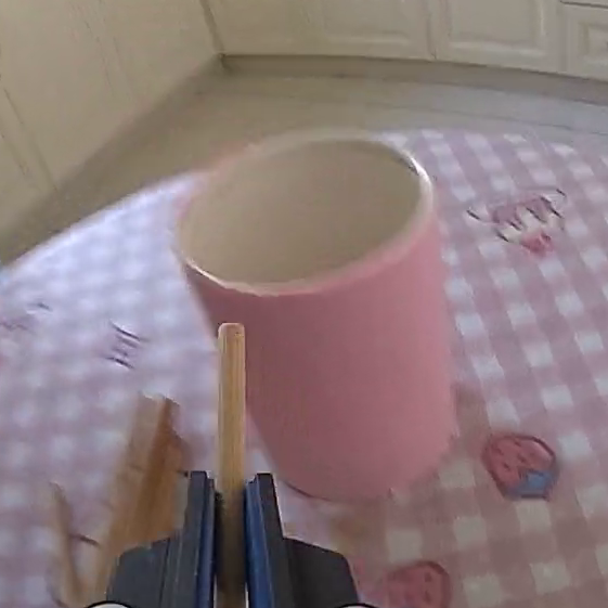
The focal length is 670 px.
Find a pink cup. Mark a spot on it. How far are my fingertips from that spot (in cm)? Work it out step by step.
Where the fingertips would meet: at (229, 510), depth ≈ 12.9 cm
Pink cup: at (313, 240), depth ≈ 22.3 cm
Forward = object depth − fingertip depth = 22.3 − 12.9 = 9.4 cm
Right of the fingertips ≈ 2.9 cm
Down from the fingertips ≈ -6.5 cm
Total distance = √(forward² + right² + down²) = √(9.4² + 2.9² + (-6.5)²) = 11.8 cm
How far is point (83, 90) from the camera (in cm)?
183.5
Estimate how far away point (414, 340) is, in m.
0.20
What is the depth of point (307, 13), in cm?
193.6
